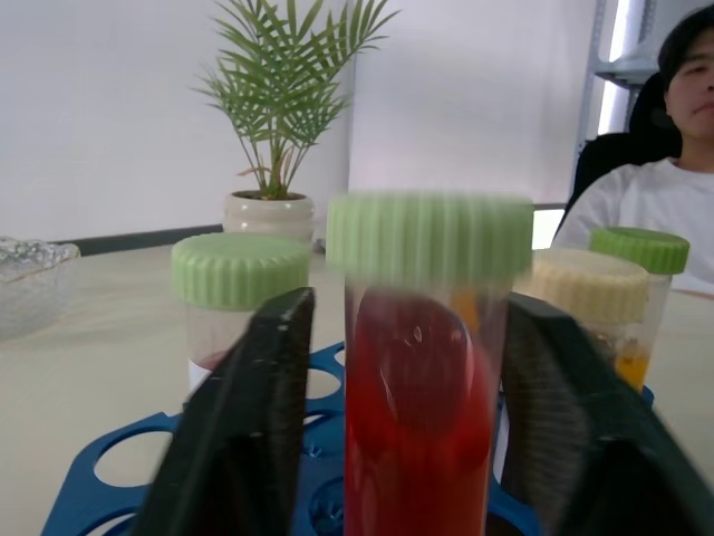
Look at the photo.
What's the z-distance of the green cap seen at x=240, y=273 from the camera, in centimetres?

It's about 10.2 cm away.

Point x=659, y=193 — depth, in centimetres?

That's 84.2 cm.

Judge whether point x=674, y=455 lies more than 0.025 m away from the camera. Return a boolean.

true

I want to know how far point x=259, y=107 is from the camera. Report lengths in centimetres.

About 42.9 cm from the camera.

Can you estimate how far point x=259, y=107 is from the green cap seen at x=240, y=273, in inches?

I'd say 14.6 in.

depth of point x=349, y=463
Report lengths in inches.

About 3.6 in from the camera.

